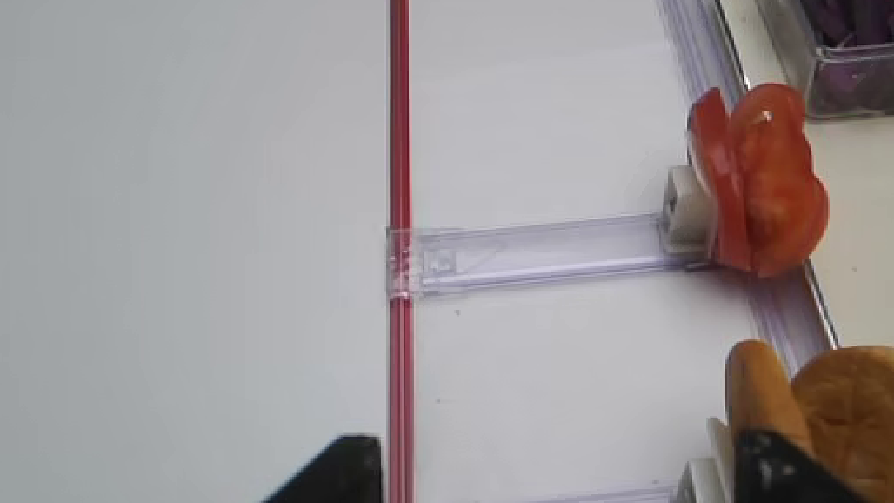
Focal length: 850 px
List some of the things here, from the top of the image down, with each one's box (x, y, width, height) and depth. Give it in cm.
1. red tomato: [689, 89, 62, 183]; 38.1 cm
2. white plastic block: [661, 165, 54, 91]; 38.7 cm

